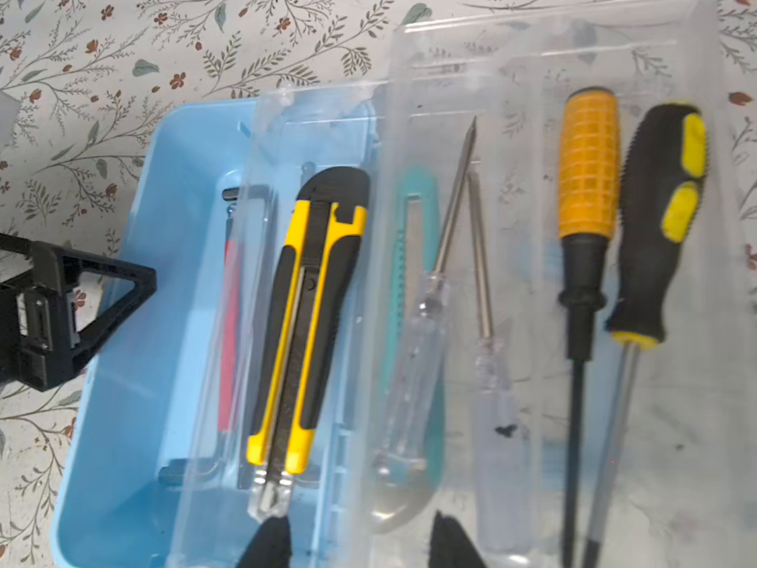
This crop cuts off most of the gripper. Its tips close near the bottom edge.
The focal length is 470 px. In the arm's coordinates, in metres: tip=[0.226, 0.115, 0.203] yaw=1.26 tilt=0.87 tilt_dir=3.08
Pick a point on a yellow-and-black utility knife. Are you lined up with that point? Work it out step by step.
Yellow-and-black utility knife: at (308, 314)
Going straight down, the gripper lands at: (451, 492)
Offset right in the image ≈ -0.054 m
Offset up in the image ≈ 0.077 m
Image right, in the arm's axes = (cos(yaw), sin(yaw)) = (cos(1.26), sin(1.26)) = (0.306, 0.952)
Image up, in the arm's axes = (-sin(yaw), cos(yaw)) = (-0.952, 0.306)
Move = offset right × image right + offset up × image up = -0.054 × (0.306, 0.952) + 0.077 × (-0.952, 0.306) = (-0.090, -0.028) m
Goal = tip + move = (0.226, 0.115) + (-0.090, -0.028) = (0.136, 0.087) m
Length of the move = √((-0.090)² + (-0.028)²) = 0.094 m
Lined up (within 0.02 m)? 0.094 ≥ 0.02, so no
